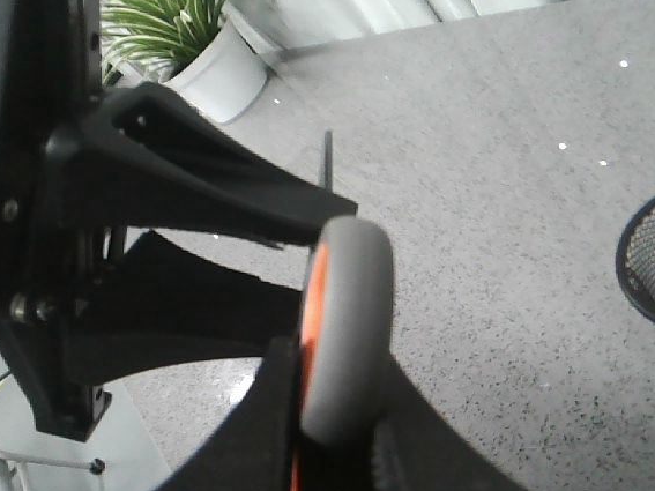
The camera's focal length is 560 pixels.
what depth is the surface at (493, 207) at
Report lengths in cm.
The depth is 49.1 centimeters.
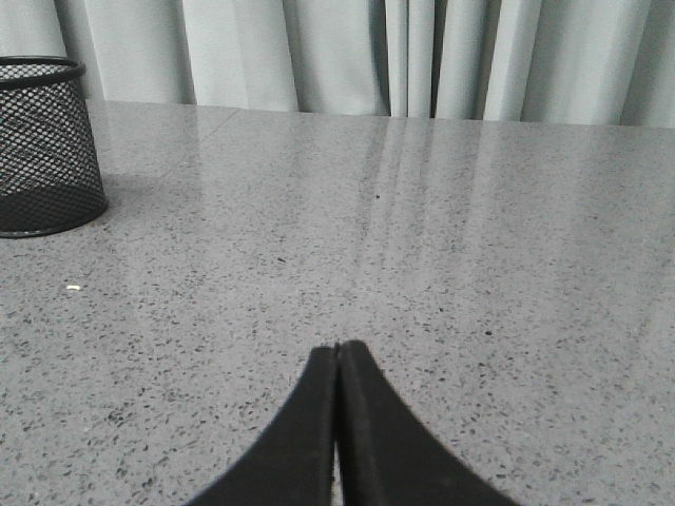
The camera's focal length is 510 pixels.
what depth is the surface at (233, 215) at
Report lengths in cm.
The depth is 36.5 centimeters.
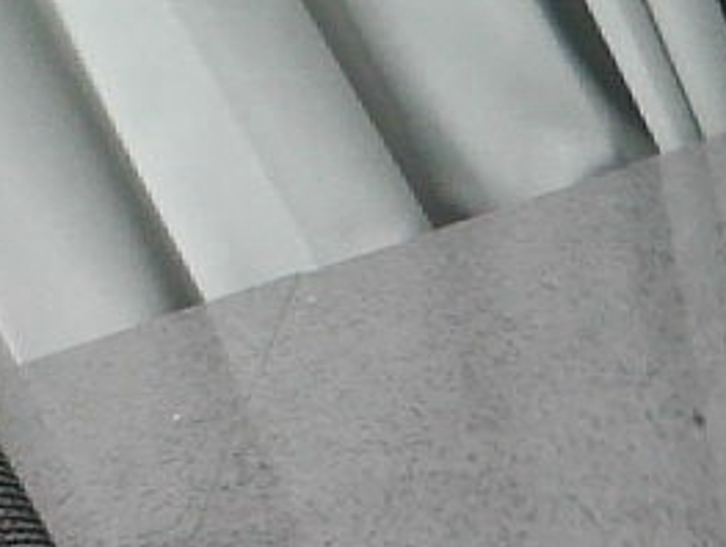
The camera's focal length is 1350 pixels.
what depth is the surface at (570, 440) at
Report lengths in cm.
The depth is 43.8 centimeters.
